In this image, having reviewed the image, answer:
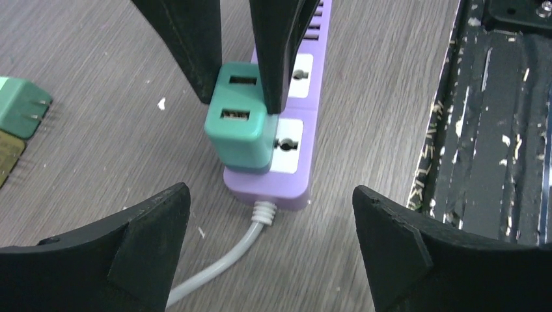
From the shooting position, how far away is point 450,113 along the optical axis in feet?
0.63

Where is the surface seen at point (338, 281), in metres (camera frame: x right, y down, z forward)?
(0.036, 0.071, 0.161)

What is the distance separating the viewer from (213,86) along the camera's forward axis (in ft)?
0.41

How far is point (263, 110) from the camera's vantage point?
121 mm

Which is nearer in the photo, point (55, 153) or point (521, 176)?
point (521, 176)

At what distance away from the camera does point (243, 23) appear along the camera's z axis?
9.57 inches

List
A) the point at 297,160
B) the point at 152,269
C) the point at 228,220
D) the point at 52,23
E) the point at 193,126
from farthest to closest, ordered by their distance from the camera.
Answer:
the point at 52,23 → the point at 193,126 → the point at 228,220 → the point at 297,160 → the point at 152,269

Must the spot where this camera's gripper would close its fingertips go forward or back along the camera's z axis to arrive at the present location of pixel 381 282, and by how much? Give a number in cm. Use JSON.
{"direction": "back", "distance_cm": 4.1}

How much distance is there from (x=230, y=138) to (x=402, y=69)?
0.516 ft

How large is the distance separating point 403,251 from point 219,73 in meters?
0.10

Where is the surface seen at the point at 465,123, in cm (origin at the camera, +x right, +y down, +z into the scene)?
(12.9, -2.4, 18.9)

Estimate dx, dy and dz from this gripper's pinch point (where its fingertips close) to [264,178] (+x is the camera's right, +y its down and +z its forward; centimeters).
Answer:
(-0.4, -0.7, 0.7)

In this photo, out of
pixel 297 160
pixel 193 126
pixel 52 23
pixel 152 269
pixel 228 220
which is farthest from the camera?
pixel 52 23

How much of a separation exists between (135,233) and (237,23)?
0.21 m

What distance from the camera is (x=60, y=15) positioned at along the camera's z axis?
0.27 m

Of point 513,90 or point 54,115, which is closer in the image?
point 513,90

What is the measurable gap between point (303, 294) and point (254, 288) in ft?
0.09

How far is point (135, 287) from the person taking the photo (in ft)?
0.30

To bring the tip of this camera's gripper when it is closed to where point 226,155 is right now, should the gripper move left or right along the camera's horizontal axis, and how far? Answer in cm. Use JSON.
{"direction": "left", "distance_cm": 2.1}

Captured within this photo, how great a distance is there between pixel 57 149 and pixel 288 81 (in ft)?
0.65

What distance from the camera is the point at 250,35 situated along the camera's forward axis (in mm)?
237

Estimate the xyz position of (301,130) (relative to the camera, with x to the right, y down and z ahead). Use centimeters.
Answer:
(1.5, -1.6, 16.4)

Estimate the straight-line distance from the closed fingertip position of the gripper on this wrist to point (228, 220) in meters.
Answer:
0.05

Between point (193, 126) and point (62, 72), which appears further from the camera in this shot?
point (62, 72)

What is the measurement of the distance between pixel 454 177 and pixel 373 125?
0.197 ft

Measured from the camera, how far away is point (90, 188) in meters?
0.20

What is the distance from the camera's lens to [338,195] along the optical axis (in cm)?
17.9
